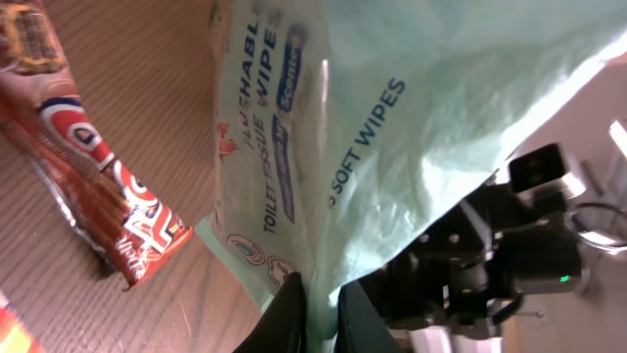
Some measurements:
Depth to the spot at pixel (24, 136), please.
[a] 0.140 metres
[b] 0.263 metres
[a] 0.140 metres

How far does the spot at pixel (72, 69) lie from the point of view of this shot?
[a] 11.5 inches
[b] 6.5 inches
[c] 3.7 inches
[b] 6.5 inches

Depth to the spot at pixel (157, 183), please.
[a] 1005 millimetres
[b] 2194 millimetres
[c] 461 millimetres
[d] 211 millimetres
[d] 211 millimetres

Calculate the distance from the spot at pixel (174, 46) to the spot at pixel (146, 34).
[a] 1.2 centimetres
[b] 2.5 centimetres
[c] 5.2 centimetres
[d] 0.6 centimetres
[b] 2.5 centimetres

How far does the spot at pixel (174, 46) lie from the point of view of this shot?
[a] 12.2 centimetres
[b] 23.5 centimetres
[b] 23.5 centimetres

